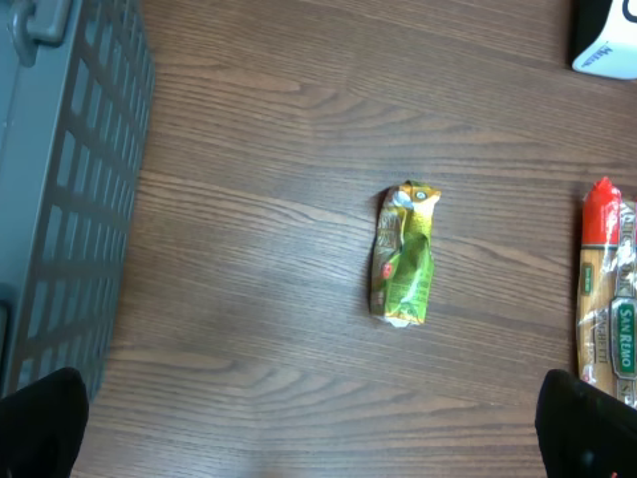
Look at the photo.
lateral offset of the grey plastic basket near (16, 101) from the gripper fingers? Best guess: 120 mm to the left.
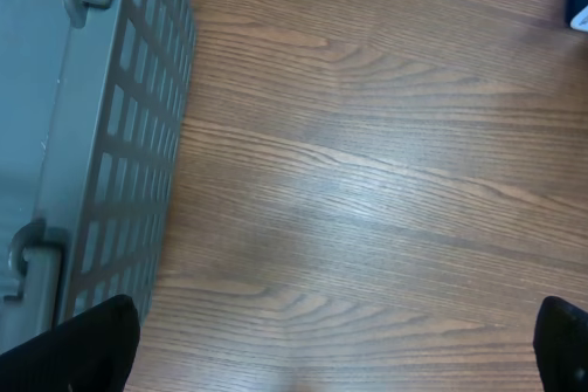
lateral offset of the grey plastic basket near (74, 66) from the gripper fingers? Best guess: 117 mm to the left.
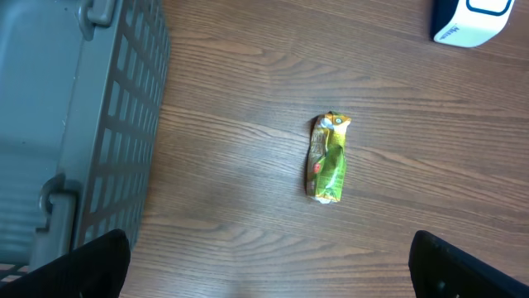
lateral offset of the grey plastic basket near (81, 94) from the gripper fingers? Best guess: 119 mm to the left.
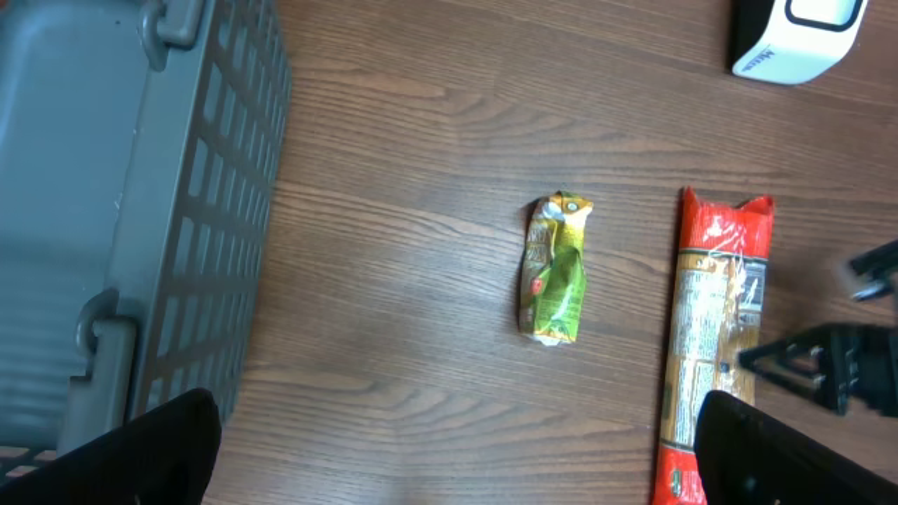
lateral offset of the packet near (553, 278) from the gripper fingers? Best guess: 87 mm to the right.
